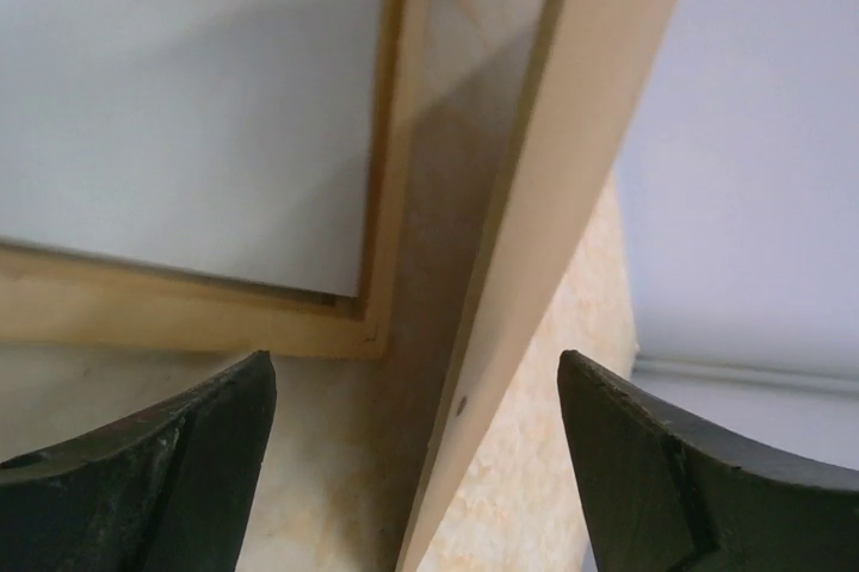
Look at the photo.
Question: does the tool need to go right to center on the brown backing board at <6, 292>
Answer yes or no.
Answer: no

